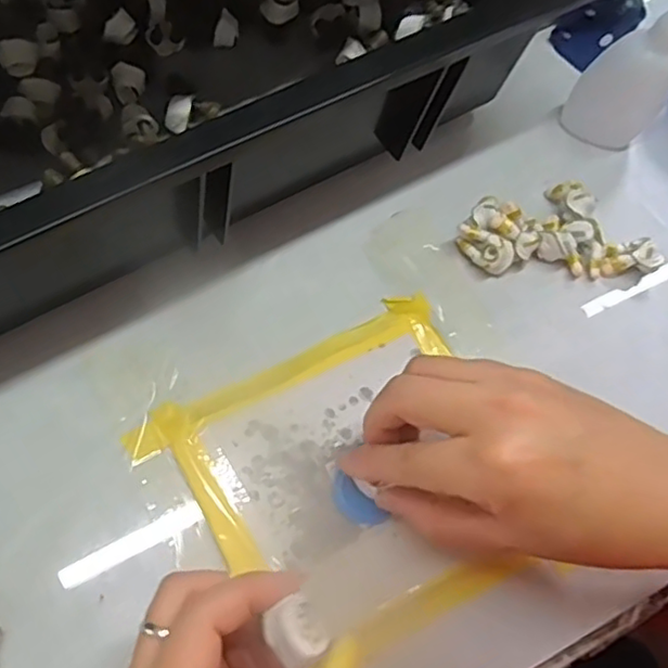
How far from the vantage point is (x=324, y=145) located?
37.1cm

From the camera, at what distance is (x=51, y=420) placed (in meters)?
0.299

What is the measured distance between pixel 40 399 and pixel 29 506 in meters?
0.051

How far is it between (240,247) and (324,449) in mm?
116

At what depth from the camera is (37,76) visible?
13.26 inches

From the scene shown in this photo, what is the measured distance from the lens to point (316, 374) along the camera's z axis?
0.334 meters

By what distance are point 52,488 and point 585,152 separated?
36.5 centimetres

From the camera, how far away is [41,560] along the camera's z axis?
0.276 m

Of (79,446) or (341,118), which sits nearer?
(79,446)

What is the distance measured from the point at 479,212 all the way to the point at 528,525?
0.183 m

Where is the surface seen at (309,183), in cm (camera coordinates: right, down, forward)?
(-1.7, -8.4, 37.2)

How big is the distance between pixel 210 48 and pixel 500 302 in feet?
0.727

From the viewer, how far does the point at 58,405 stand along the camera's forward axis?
0.302m

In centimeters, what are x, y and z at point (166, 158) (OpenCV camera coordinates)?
(-9.0, -9.3, 33.7)

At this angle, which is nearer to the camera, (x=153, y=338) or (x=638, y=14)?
(x=153, y=338)

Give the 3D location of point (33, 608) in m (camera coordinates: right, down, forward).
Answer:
(-0.131, 0.120, 0.266)

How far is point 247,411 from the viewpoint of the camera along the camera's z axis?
32.0cm

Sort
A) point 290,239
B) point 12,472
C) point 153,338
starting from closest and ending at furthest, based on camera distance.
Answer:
point 12,472, point 153,338, point 290,239

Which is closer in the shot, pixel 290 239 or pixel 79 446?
pixel 79 446

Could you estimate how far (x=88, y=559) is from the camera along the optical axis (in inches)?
11.05

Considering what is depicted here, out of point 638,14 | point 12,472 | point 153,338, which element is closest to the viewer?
point 12,472

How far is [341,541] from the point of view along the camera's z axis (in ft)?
0.998

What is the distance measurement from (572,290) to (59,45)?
314 millimetres
